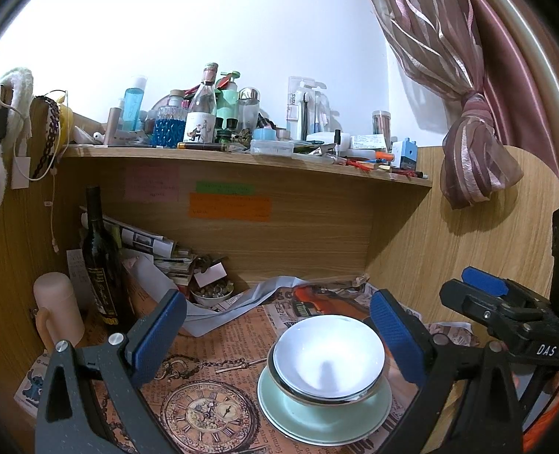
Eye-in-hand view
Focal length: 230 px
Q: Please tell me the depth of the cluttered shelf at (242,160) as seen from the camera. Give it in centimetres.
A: 32.2 centimetres
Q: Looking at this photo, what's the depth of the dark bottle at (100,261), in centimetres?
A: 28.0 centimetres
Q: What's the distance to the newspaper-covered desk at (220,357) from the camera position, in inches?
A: 13.4 inches
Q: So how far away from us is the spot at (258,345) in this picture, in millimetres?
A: 390 millimetres
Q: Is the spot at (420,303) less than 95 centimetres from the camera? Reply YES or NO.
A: YES
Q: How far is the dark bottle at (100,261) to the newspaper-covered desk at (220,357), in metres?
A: 0.262 metres
